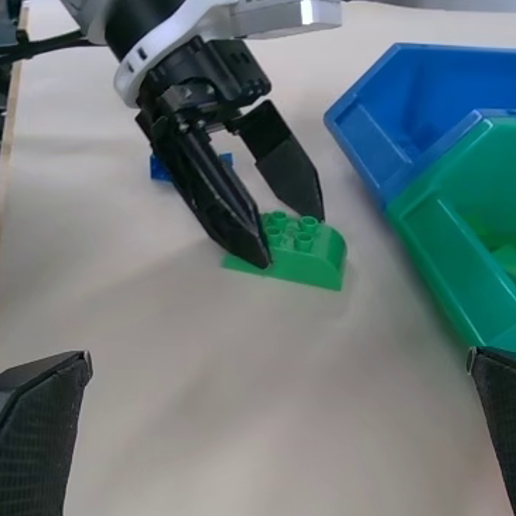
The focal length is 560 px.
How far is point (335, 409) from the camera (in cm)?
22.6
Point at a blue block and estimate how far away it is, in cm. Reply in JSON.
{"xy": [423, 96], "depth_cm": 36.8}
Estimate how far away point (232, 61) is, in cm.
26.3
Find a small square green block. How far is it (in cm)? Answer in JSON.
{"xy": [307, 246], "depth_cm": 27.5}
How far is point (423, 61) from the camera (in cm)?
35.4
